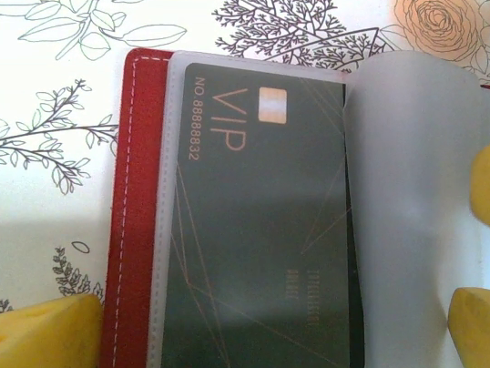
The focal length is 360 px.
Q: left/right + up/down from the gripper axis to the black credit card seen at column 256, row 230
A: 5 millimetres to the left, 16 millimetres up
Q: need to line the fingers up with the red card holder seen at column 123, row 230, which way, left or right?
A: Left
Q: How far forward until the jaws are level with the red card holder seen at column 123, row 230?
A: 10 millimetres
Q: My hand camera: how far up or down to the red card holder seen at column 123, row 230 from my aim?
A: 17 millimetres up
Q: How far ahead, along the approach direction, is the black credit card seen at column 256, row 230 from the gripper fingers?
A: 12 millimetres
